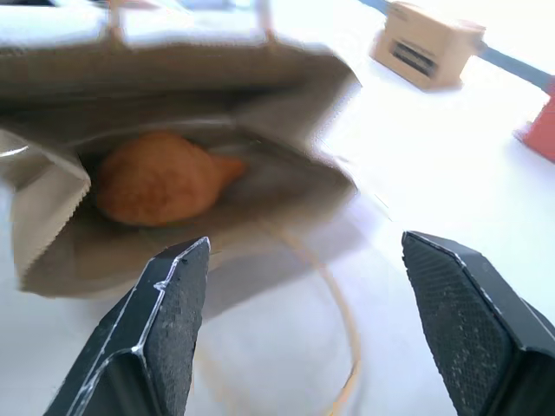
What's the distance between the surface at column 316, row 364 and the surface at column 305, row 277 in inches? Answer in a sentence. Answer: Taking depth into account, the surface at column 316, row 364 and the surface at column 305, row 277 are 2.1in apart.
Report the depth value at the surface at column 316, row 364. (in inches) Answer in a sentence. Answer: Looking through the camera, the surface at column 316, row 364 is about 6.9in away.
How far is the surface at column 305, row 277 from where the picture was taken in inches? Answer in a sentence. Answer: The range from the camera to the surface at column 305, row 277 is 8.4in.
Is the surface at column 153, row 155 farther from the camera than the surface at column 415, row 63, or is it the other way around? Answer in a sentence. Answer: Measured from the camera, the farther of the surface at column 153, row 155 and the surface at column 415, row 63 is the surface at column 415, row 63.
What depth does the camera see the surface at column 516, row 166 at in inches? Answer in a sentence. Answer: The z-distance from the camera to the surface at column 516, row 166 is 14.8in.
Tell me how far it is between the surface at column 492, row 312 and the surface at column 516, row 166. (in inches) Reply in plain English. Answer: Straight-line distance, the surface at column 492, row 312 to the surface at column 516, row 166: 15.6in.
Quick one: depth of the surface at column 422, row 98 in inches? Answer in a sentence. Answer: Along the camera's viewing axis, the surface at column 422, row 98 is 18.4in out.
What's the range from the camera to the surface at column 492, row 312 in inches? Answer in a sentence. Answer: The z-distance from the camera to the surface at column 492, row 312 is 2.5in.
